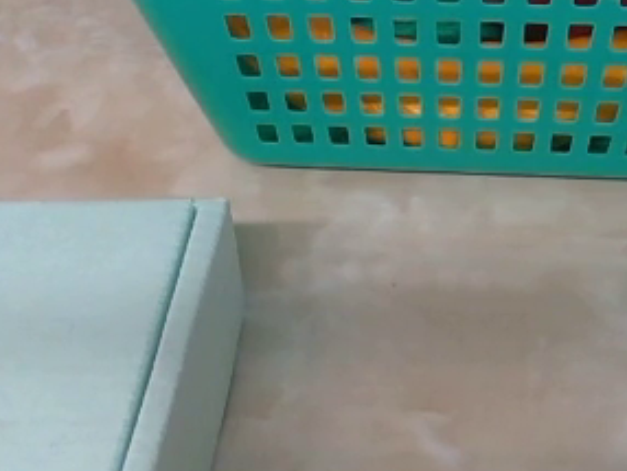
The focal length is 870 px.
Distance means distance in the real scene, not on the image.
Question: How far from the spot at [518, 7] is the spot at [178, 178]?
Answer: 12.3 centimetres

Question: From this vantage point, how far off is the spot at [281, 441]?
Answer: 20.2 centimetres

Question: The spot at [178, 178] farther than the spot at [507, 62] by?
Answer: 6.0 centimetres

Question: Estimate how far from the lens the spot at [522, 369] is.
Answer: 20.9 centimetres

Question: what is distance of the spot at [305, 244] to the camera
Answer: 25.0 centimetres

